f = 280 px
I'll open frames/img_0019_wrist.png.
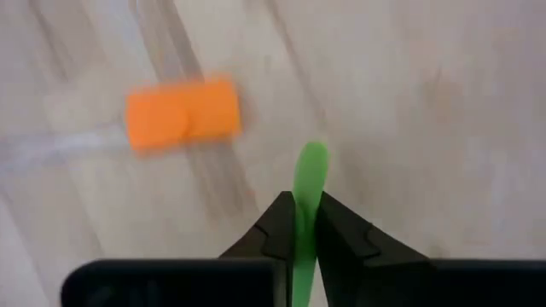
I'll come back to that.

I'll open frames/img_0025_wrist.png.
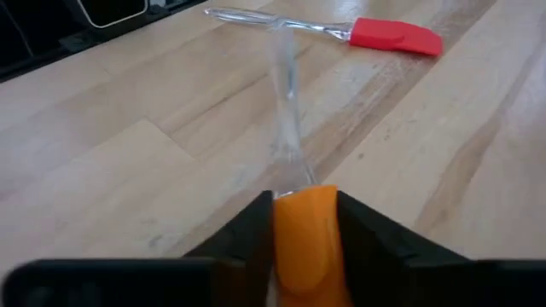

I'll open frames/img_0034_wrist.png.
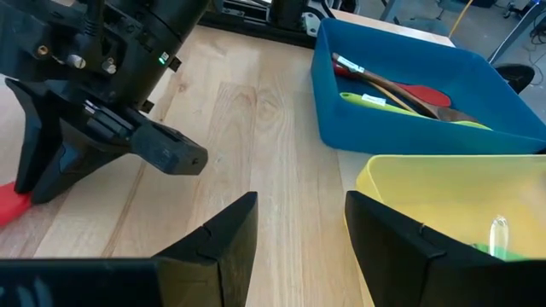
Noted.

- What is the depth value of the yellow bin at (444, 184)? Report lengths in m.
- It's roughly 0.270 m from the lens.
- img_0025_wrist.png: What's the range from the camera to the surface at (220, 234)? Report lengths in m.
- Estimated at 0.070 m.
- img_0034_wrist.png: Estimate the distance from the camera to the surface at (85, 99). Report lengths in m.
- It's roughly 0.171 m from the lens.
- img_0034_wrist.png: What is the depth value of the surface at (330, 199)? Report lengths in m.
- Its depth is about 0.265 m.
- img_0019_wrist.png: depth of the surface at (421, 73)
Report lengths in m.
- Around 0.124 m.
